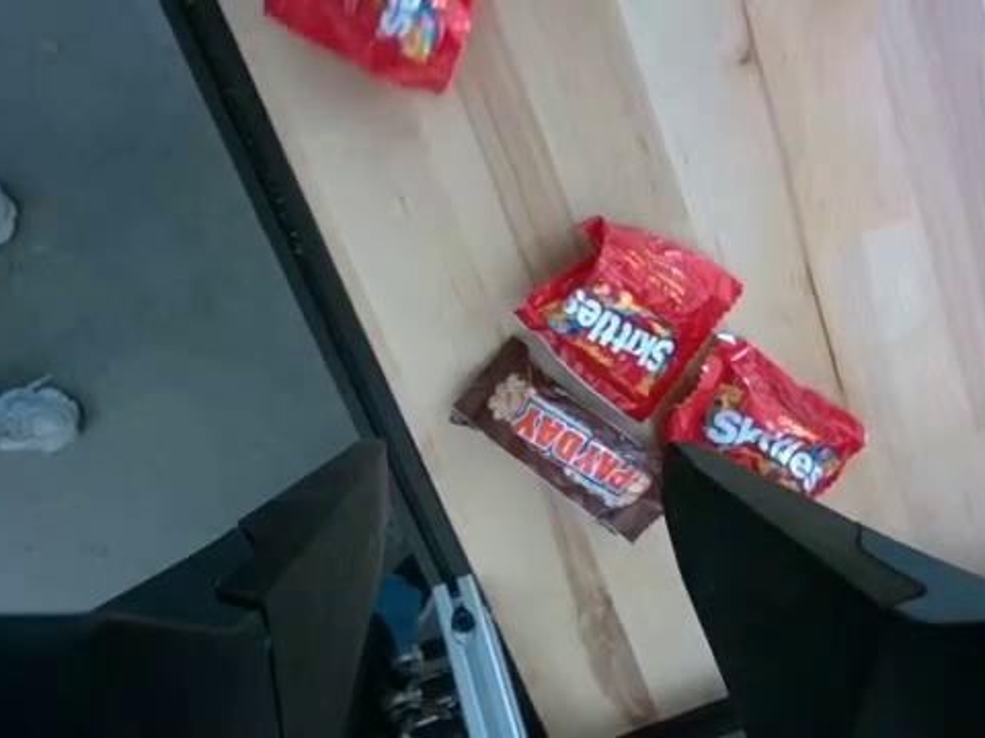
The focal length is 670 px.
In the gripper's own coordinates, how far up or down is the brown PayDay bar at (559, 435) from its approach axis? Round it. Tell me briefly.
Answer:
It's 6 centimetres down in the gripper's frame.
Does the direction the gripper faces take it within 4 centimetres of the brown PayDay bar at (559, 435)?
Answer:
no
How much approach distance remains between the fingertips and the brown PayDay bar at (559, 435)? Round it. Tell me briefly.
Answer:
That'd be 14 centimetres.
